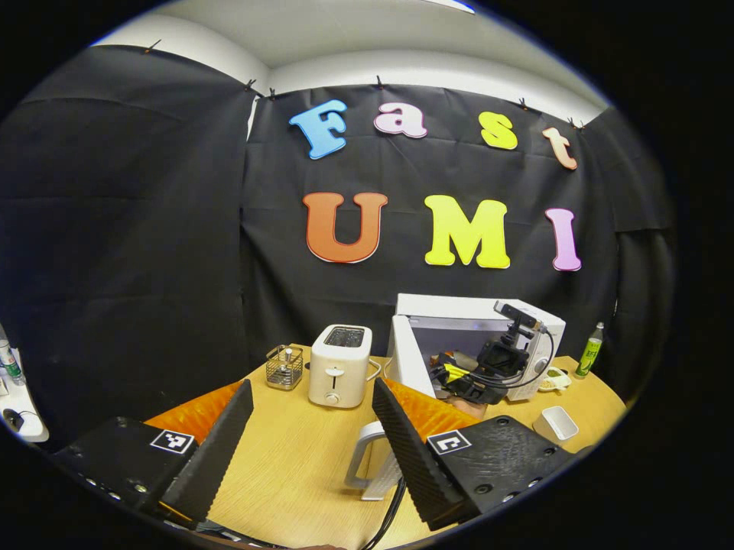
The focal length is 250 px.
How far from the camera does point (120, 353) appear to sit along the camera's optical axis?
0.395 meters

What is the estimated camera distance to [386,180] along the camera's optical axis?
84.6 cm

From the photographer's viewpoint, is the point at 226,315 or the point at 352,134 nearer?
the point at 226,315

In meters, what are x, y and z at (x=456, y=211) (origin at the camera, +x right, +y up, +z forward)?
(0.335, 0.258, 0.834)

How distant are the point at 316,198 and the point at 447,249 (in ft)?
1.703

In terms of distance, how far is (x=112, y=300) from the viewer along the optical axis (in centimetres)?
38.9

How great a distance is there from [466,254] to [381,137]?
605 millimetres

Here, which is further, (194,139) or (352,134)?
(352,134)

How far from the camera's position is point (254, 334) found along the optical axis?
33.59 inches

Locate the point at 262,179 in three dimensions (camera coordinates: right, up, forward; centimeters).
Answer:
(-37.8, 41.9, 79.7)

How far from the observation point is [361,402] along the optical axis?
47.4cm

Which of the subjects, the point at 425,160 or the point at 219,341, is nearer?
the point at 219,341

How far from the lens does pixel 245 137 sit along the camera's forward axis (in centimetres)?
73.0

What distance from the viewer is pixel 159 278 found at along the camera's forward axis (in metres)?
0.523

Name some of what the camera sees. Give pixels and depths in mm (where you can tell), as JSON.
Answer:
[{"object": "handle", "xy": [363, 461]}, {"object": "microwave", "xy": [479, 309]}, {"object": "green bottle", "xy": [589, 350]}, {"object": "wooden table", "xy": [293, 473]}, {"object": "small wire basket", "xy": [285, 367]}, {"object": "white toaster", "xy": [339, 364], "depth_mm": 425}]

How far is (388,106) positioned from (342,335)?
102.7cm

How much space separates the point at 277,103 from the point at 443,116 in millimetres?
740

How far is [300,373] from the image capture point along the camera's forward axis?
0.538m
